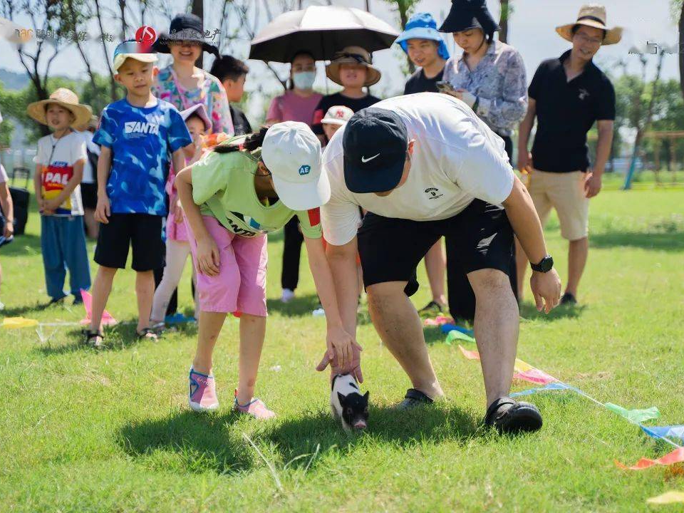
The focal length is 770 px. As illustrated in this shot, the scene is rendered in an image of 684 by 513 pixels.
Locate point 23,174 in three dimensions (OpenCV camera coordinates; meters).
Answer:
(-12.84, -3.29, 31.25)

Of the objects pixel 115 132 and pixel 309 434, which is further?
pixel 115 132

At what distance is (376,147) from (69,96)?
454 centimetres

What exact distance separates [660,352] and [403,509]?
9.15 ft

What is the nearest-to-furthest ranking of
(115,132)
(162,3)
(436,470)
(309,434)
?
(436,470), (309,434), (115,132), (162,3)

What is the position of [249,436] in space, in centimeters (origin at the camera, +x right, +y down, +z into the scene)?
(-40, 78, 333)

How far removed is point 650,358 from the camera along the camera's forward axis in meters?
4.58

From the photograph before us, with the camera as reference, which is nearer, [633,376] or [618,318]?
[633,376]

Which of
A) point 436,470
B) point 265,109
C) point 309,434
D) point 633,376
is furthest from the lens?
point 265,109

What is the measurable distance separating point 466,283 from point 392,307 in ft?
7.21

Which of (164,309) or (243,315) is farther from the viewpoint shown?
(164,309)

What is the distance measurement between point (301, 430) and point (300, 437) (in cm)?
9

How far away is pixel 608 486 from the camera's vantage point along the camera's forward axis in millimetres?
2684

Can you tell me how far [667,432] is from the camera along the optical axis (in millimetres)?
3115

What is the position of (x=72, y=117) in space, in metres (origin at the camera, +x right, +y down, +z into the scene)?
(-2.36, -1.22, 6.77)

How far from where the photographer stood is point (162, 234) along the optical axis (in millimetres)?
5449

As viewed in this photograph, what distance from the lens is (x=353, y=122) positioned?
298 cm

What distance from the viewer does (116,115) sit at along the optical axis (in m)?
5.17

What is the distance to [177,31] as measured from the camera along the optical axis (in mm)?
5808

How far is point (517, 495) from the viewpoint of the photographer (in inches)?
103

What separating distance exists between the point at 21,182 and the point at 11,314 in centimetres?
3141

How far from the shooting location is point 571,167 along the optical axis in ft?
21.4

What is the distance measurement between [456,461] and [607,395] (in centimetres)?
133
